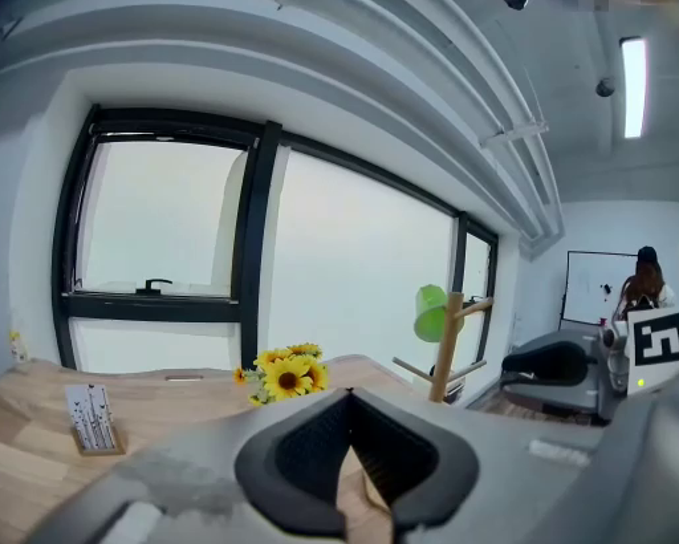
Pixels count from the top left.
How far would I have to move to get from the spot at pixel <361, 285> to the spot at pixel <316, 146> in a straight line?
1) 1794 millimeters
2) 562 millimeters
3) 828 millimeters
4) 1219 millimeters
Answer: 3
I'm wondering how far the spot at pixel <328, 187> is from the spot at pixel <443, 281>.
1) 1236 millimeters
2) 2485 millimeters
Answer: 1
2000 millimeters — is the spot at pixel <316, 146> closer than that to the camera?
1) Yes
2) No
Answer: 1
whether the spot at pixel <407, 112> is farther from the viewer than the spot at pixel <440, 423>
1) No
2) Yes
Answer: 2
